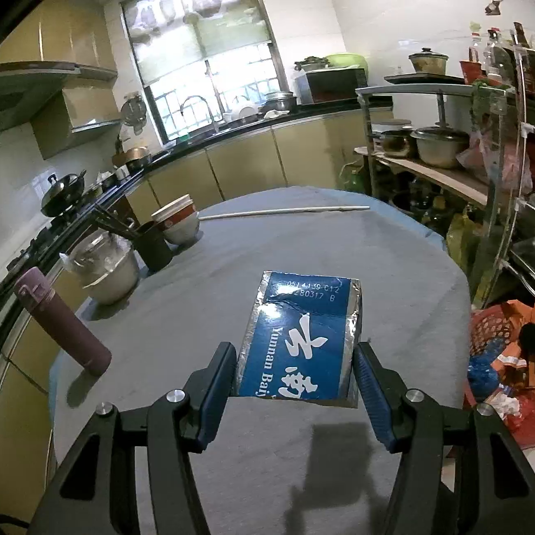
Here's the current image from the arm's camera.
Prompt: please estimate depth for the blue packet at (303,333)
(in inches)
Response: 4.8 inches

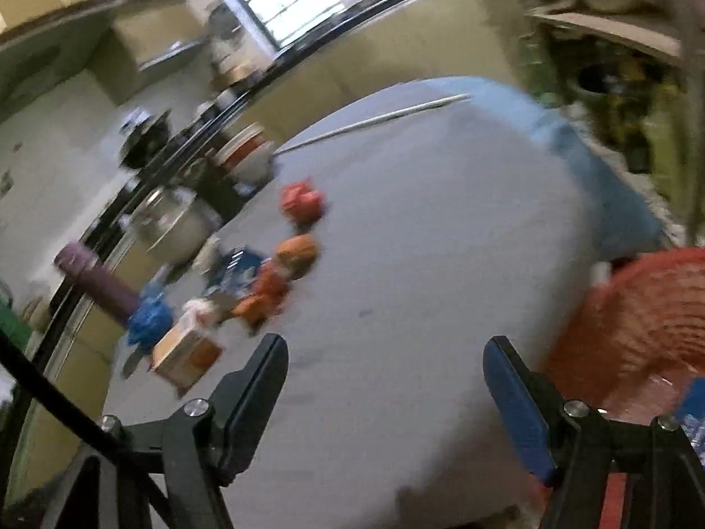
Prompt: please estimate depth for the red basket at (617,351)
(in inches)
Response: 9.4 inches

